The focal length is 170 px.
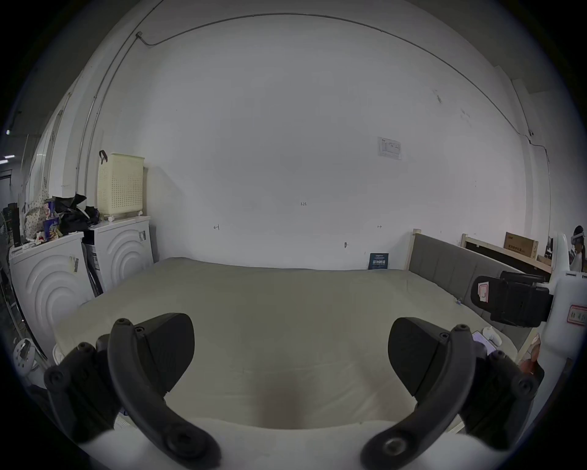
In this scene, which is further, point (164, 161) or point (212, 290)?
point (164, 161)

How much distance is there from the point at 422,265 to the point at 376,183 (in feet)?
2.325

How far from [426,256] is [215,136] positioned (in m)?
1.806

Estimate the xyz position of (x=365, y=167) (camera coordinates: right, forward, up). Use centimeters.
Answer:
(53.5, 116.8, 50.8)

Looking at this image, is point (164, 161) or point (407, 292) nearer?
point (407, 292)

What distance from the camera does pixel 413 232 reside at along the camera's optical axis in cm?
122.2

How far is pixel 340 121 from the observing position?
1.098 meters

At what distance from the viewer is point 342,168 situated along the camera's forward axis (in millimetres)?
1168

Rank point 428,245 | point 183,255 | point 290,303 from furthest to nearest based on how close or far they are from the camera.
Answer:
point 183,255 → point 428,245 → point 290,303

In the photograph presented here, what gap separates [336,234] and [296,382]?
3.368ft

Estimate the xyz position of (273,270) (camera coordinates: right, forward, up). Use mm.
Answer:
(-140, 1174, -241)

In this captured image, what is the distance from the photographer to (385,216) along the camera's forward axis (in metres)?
1.237

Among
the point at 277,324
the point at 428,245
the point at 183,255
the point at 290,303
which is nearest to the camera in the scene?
the point at 277,324

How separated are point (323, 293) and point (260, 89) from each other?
151.9 centimetres

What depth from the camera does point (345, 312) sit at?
0.713 meters

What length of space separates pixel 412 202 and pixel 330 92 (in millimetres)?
1116

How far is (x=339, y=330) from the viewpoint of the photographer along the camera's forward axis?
1.939 ft

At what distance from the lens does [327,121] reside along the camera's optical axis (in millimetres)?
1098

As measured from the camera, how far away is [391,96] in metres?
1.035

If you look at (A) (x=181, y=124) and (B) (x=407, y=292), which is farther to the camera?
(A) (x=181, y=124)

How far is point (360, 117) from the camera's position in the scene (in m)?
1.090

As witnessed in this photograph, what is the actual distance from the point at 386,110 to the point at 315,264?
1.426 meters

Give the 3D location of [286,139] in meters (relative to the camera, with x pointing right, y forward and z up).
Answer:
(-0.052, 1.120, 0.689)
